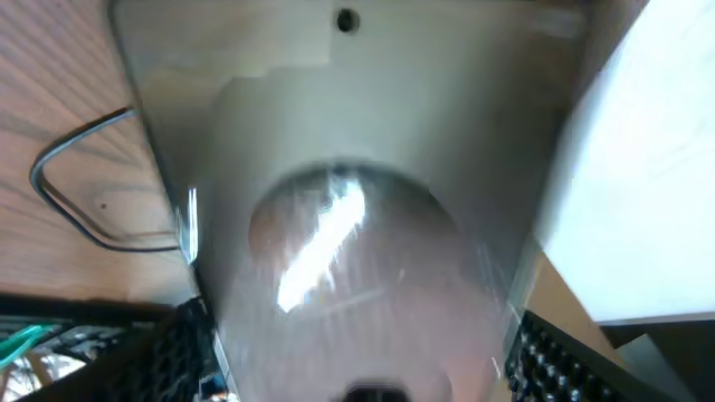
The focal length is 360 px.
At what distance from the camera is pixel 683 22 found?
0.381 metres

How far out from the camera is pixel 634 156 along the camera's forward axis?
0.529 meters

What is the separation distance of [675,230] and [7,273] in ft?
2.644

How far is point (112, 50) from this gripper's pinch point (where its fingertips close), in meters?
0.202

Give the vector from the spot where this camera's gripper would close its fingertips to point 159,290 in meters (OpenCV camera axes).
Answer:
(-0.269, 0.087, 0.388)

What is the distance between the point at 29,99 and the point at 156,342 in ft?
0.668

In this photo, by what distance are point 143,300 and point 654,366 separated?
3.479ft

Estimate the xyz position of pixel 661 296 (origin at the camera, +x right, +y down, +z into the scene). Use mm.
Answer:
(528, 167, 629)

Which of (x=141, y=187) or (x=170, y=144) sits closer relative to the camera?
(x=170, y=144)

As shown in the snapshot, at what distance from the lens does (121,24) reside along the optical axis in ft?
0.606

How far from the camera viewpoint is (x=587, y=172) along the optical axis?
2.119ft

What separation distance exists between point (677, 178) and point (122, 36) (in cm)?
62.3

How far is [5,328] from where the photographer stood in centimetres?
35.4

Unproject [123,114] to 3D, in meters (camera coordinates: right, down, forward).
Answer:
(-0.152, -0.056, 0.231)

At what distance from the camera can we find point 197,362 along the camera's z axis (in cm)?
9.4

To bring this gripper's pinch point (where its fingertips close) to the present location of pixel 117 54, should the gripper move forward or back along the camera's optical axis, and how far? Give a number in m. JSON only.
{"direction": "forward", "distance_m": 0.102}

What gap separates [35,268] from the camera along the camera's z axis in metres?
0.328

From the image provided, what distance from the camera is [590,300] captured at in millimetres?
856

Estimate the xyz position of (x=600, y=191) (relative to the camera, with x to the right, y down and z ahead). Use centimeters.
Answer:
(42.6, -1.7, 64.0)

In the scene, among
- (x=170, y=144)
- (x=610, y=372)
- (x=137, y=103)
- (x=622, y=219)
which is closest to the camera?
(x=610, y=372)

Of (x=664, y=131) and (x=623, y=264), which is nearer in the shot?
(x=664, y=131)

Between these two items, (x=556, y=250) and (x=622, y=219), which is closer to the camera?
(x=622, y=219)

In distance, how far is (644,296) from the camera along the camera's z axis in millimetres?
675

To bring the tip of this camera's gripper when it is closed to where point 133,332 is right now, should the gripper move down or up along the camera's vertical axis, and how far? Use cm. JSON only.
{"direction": "down", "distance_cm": 14.4}

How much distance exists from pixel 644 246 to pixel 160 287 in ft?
2.481

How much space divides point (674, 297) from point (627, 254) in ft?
0.306

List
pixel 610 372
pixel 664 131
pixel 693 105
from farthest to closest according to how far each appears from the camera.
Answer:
1. pixel 664 131
2. pixel 693 105
3. pixel 610 372
